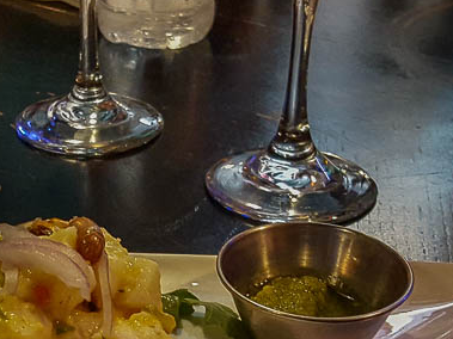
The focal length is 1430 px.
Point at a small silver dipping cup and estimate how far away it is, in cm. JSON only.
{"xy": [323, 263], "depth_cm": 53.8}
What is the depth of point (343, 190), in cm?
61.3
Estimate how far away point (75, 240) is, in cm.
51.1
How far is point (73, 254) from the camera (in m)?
0.505
